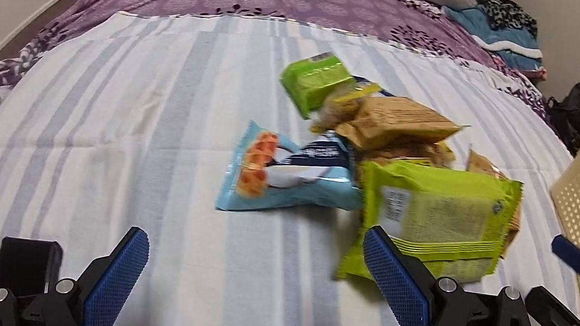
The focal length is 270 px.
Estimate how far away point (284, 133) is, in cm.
25.0
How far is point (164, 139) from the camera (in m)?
0.241
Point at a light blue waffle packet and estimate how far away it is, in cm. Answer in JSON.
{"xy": [269, 171], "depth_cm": 18.4}
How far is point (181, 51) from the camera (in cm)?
35.4
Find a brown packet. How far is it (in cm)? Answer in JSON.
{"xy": [478, 163], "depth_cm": 19.2}
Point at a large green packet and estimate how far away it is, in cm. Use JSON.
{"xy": [447, 218], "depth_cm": 12.7}
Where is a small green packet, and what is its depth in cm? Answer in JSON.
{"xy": [310, 79], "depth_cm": 26.3}
